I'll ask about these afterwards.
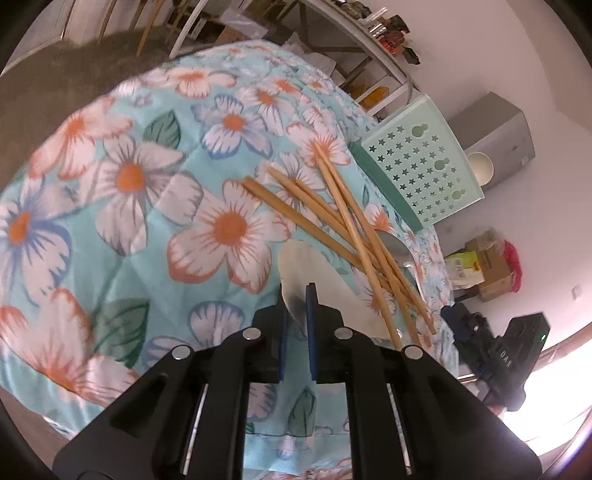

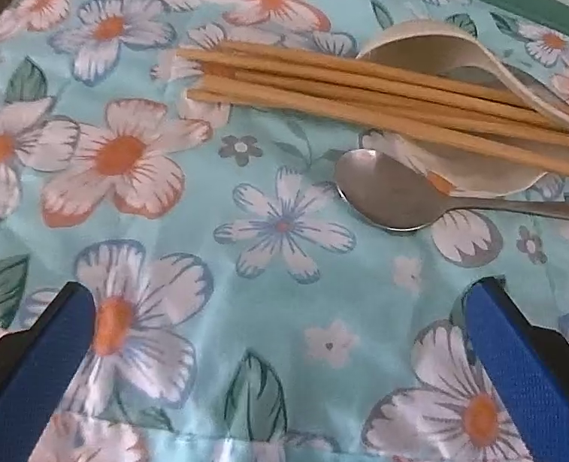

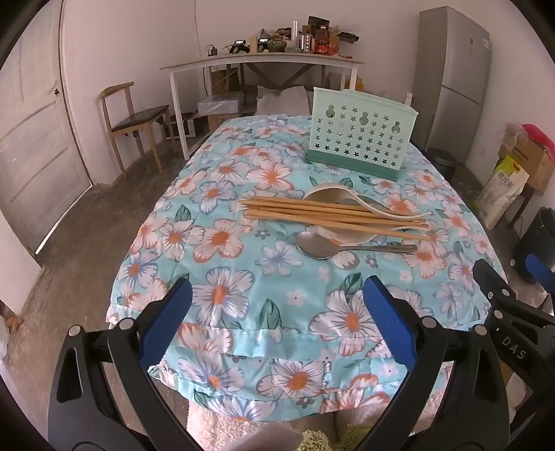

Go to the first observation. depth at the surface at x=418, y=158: 27 cm.
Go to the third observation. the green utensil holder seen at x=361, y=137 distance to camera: 34 cm.
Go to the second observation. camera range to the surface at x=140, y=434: 13 cm.
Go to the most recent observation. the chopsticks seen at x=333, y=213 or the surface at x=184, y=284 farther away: The chopsticks seen at x=333, y=213.
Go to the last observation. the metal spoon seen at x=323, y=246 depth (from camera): 24 cm.
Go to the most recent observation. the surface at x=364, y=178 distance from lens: 34 cm.
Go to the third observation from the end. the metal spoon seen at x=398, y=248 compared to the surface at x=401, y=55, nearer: The metal spoon seen at x=398, y=248.
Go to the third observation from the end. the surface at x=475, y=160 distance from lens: 27 cm.
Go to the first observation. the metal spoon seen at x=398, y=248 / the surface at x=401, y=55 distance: 226 cm.
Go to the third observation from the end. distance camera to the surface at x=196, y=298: 9 cm.
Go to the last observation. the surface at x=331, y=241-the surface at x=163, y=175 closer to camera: The surface at x=331, y=241.
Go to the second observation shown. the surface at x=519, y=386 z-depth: 8 cm.
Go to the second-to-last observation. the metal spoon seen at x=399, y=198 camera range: 18 cm.
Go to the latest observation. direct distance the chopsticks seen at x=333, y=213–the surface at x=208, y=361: 22 cm.
